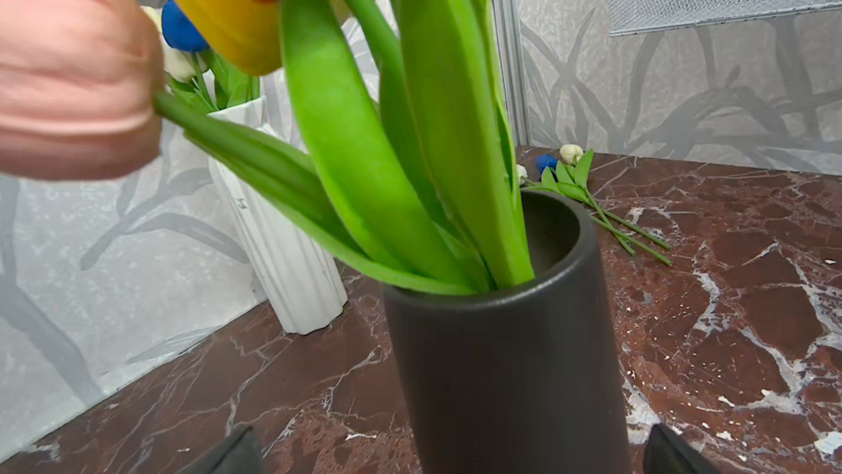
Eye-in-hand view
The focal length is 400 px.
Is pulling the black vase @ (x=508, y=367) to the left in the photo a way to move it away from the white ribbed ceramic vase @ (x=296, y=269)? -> No.
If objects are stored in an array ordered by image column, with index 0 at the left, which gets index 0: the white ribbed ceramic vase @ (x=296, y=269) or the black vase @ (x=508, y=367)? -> The white ribbed ceramic vase.
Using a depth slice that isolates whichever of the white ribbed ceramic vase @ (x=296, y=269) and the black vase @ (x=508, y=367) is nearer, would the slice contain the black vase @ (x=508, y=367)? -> Yes.
